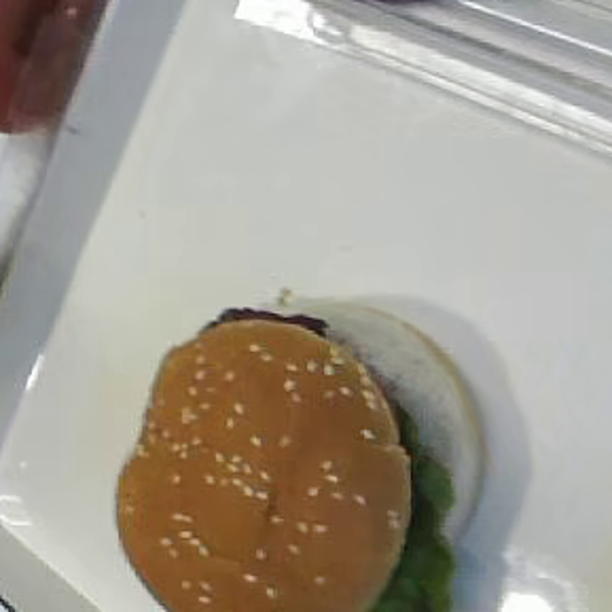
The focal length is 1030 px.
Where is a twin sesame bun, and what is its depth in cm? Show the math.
Location: (263, 494)
Opposite edges: (144, 421), (410, 514)
Size in pixels = √((410 - 144)² + (514 - 421)²) = 282 px
Physical size ≈ 7.8 cm
Distance from the camera = focal length · physical size / size in pixels = 1030 · 7.8 / 282 = 28.5 cm
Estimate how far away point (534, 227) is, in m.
0.290
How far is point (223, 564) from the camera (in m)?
0.269
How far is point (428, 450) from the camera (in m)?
0.289
